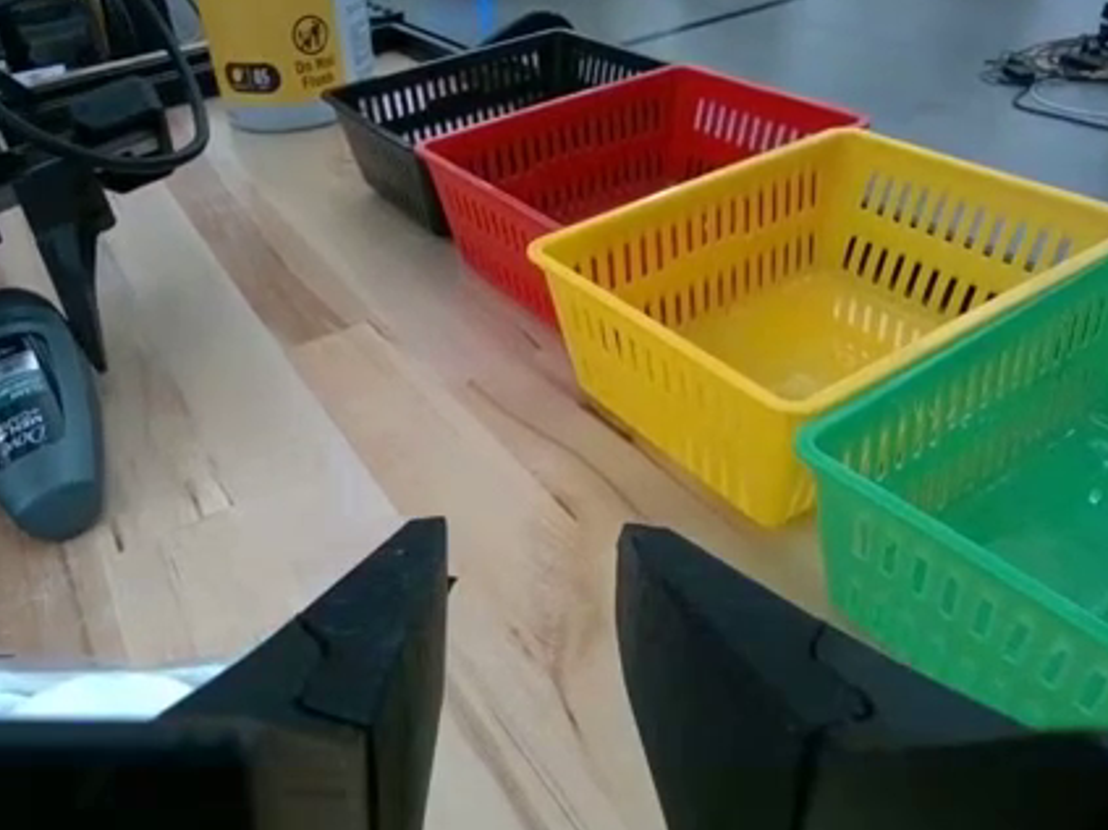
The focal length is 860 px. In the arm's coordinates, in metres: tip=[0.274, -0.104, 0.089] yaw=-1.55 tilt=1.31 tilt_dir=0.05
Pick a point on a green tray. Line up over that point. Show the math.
Green tray: pixel (1054, 483)
Where the gripper would land: below the picture
Offset right in the picture ≈ 0.155 m
Offset up in the picture ≈ 0.112 m
Picture right, in the arm's axes = (cos(yaw), sin(yaw)) = (cos(-1.55), sin(-1.55)) = (0.021, -1.000)
Picture up, in the arm's axes = (-sin(yaw), cos(yaw)) = (1.000, 0.021)
Move = offset right × picture right + offset up × picture up = 0.155 × (0.021, -1.000) + 0.112 × (1.000, 0.021) = (0.115, -0.153) m
Goal = tip + move = (0.274, -0.104) + (0.115, -0.153) = (0.389, -0.257) m
Distance to move = √(0.115² + (-0.153)²) = 0.191 m
Lined up before moving (within 0.02 m)? 0.191 ≥ 0.02, so no
